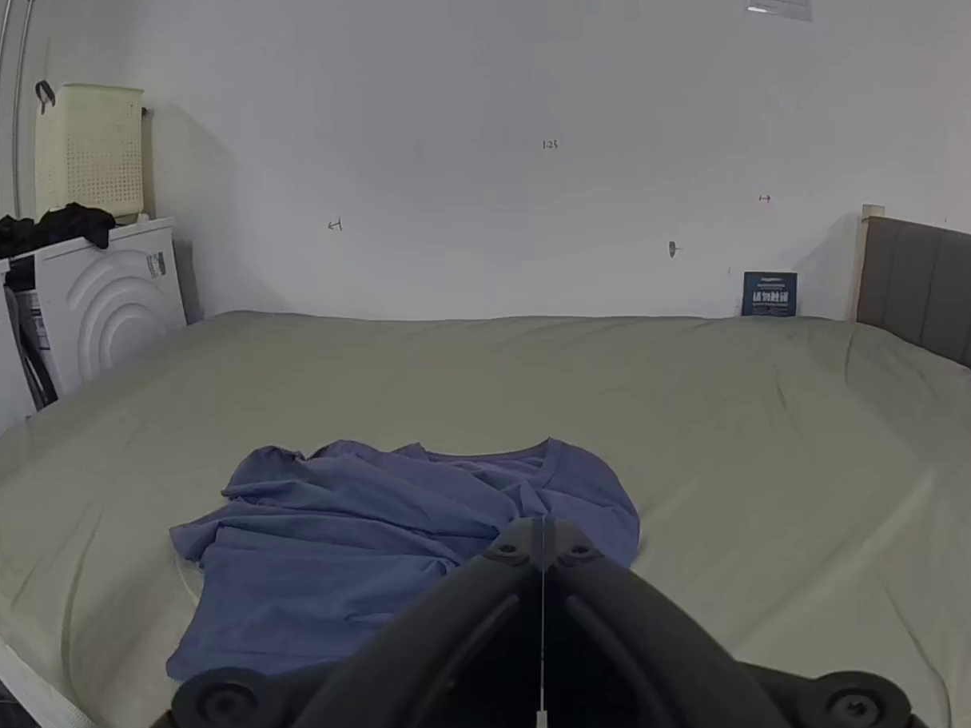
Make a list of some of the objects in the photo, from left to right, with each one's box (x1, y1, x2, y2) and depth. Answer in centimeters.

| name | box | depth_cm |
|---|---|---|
| blue shirt | [167, 439, 639, 681] | 35.8 |
| dark blue box | [741, 272, 798, 316] | 124.4 |

